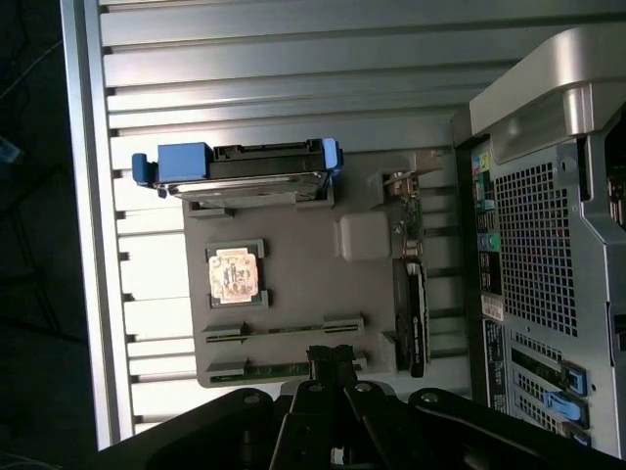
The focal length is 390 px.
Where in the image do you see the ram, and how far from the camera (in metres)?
[285, 328], 0.361 metres

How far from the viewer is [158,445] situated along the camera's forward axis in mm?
80

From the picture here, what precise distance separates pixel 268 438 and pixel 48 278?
1.337m

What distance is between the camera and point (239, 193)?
0.250 metres

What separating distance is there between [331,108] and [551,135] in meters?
0.198

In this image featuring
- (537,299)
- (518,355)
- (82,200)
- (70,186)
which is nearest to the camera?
(537,299)

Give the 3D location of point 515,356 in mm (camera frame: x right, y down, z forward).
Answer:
(174, 100, 325)

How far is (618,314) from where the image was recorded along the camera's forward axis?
0.682 ft

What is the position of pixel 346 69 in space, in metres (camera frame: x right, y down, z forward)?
(0.034, -0.166, 0.373)

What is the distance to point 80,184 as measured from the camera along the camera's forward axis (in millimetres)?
367

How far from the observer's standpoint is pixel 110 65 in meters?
0.368

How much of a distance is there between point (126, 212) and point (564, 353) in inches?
14.93

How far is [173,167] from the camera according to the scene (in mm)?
211

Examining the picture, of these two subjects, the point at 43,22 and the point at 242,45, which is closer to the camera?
the point at 242,45

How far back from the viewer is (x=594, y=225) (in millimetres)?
216

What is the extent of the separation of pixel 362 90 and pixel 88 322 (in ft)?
1.142

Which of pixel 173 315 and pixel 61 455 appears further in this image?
pixel 61 455

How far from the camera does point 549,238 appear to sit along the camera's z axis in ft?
0.826
